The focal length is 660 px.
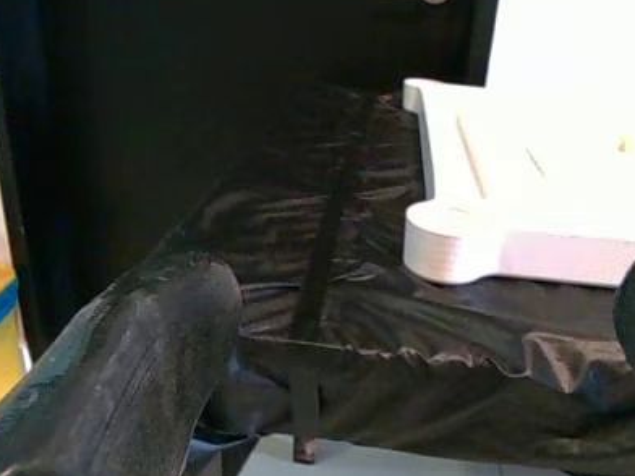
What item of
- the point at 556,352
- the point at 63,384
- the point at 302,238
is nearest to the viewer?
the point at 63,384

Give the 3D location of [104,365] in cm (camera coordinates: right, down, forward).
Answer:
(-2.2, 1.3, 6.9)

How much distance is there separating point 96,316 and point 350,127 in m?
0.727

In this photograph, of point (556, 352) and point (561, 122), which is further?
point (561, 122)

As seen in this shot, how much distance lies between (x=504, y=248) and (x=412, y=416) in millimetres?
131

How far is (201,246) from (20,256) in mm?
918

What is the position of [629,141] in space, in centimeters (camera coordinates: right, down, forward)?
(36.0, -11.1, 72.6)

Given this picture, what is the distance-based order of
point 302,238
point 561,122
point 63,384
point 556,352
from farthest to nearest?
point 561,122
point 302,238
point 556,352
point 63,384

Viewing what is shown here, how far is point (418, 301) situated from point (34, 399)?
346 millimetres

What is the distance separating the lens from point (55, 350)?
7.2 centimetres

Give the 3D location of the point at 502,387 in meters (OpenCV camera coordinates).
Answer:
(0.101, 0.081, 0.348)

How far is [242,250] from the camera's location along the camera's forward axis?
440mm

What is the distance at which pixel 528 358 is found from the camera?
352 millimetres

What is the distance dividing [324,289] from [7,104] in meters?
0.912

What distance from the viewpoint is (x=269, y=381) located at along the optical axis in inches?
14.39

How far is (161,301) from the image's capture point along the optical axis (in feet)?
0.262

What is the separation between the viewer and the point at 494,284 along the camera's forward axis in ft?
1.408

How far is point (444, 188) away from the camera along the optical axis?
51.3cm

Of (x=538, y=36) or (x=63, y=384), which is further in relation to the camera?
(x=538, y=36)

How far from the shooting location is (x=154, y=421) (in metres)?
0.075

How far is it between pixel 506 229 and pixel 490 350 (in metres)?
0.098

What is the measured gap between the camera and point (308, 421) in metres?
0.378

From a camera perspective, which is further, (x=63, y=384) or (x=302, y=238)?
(x=302, y=238)
